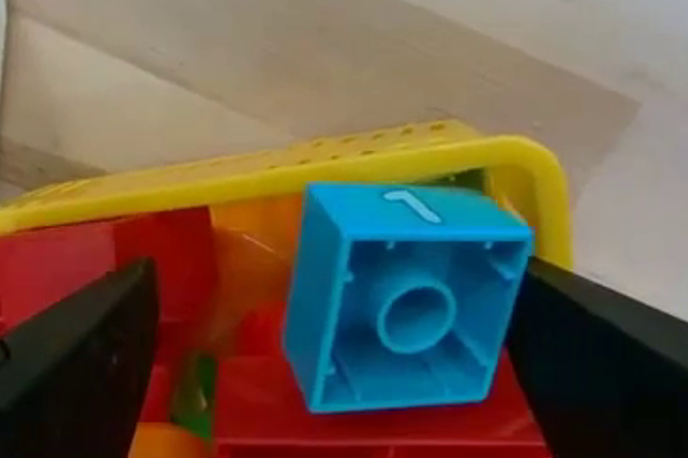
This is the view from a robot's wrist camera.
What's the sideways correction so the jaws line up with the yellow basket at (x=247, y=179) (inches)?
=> About 0.7 inches left.
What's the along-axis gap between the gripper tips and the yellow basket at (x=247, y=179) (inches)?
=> I'd say 0.3 inches.
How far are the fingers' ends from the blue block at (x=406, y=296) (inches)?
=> 0.6 inches from the fingertips.
